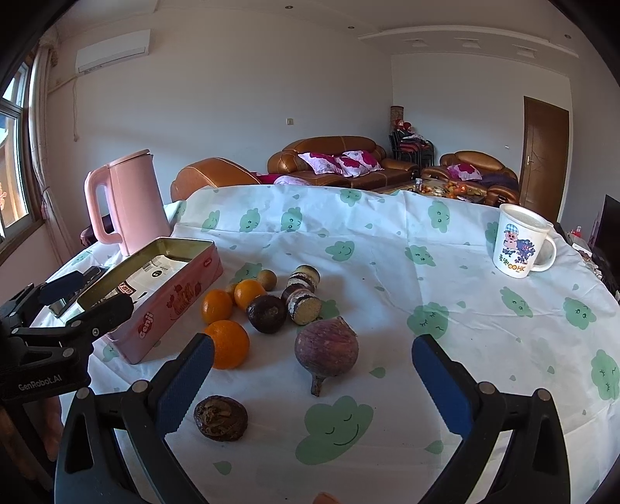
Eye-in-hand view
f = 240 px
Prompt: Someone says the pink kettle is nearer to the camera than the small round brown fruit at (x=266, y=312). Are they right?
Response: no

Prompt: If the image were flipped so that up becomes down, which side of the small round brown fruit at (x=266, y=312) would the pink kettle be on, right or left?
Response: left

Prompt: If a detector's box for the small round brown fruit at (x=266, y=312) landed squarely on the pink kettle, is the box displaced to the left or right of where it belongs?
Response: left

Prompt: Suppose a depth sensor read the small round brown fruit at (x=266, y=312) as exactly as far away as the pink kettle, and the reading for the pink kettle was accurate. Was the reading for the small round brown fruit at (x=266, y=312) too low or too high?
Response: too high

